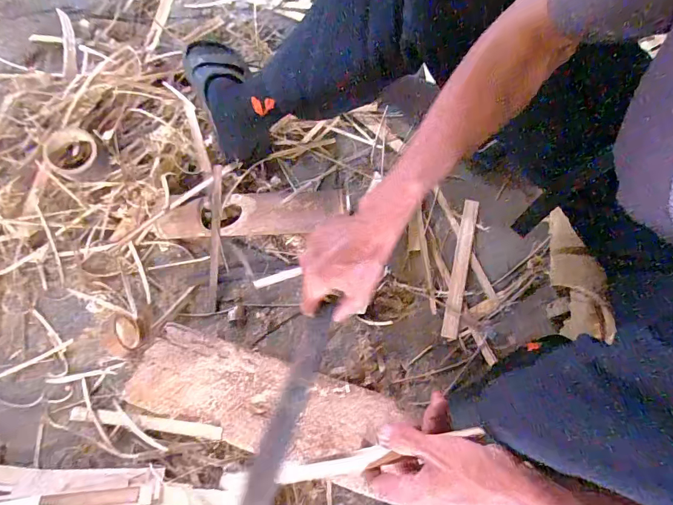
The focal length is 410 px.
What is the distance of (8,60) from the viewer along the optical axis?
34.08 inches

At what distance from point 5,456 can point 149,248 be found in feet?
1.115

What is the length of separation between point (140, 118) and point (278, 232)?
328 mm

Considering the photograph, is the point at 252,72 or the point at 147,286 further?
the point at 252,72

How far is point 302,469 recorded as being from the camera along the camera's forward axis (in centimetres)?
37.2

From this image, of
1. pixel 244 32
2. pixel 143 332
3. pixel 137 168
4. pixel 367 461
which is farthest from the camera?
pixel 244 32

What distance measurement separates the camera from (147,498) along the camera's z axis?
1.803 feet

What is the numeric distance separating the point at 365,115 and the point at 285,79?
0.505 feet

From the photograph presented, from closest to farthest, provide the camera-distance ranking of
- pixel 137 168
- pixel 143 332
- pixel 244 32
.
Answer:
pixel 143 332 < pixel 137 168 < pixel 244 32

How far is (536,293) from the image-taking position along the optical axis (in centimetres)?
61.3

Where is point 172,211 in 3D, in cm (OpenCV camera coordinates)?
(-25.1, -6.4, 65.8)

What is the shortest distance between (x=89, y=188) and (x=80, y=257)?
11.8 centimetres

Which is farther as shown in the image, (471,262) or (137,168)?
(137,168)

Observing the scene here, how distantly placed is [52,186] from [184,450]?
0.480 metres

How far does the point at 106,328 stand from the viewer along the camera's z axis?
25.85 inches

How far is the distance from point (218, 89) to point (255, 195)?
0.199 metres

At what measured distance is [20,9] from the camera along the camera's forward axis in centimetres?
88.5

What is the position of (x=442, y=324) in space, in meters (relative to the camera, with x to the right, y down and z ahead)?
(0.163, 0.109, 0.612)

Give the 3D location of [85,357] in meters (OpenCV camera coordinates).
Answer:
(-0.373, 0.157, 0.645)

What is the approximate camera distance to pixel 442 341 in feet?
1.980

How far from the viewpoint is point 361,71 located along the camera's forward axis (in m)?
0.727

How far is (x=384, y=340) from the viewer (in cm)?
61.1

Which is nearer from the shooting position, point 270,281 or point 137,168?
point 270,281
